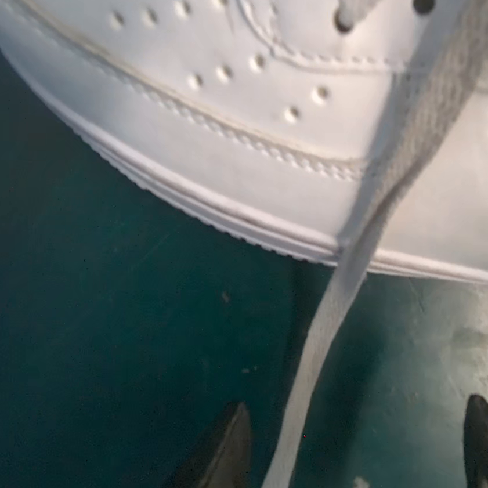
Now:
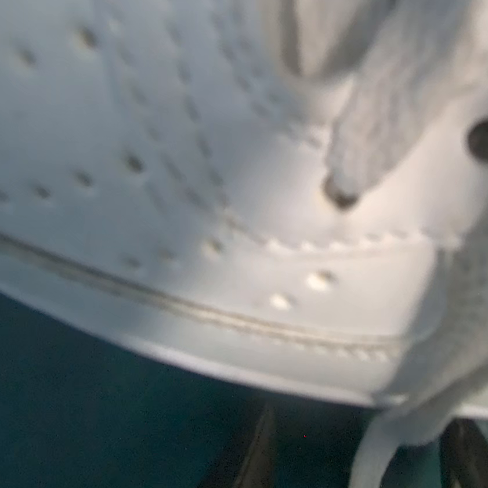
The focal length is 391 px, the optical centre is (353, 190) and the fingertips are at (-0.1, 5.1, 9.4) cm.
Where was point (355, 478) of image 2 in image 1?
[312, 332]
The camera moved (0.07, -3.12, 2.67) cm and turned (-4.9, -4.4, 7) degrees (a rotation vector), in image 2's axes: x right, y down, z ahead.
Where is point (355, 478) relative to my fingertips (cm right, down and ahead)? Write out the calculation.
In image 1: (312, 332)
Lens distortion: small
Corrected for the turn = (312, 332) rotated by (4.9, 4.4, -7) degrees = (358, 297)
Parallax in y = 297 - 478 = -181 px
Pixels from centre = 297 - 190 = 107 px
Depth = (focal length × move down - pixels from centre × move ahead) / parallax = (391 × (-3.12) - 107 × 2.67) / (-181) = (-1219.92 - 285.69) / (-181) = -1505.61 / (-181) = 8.3 cm
Right of the camera ≈ 0.0 cm
Down from the camera ≈ 5.7 cm
Offset = (right, down, depth) - fingertips = (0.0, 5.7, 8.3) - (-0.1, 5.1, 9.4) = (0.1, 0.6, -1.1) cm
Between the fingers? yes
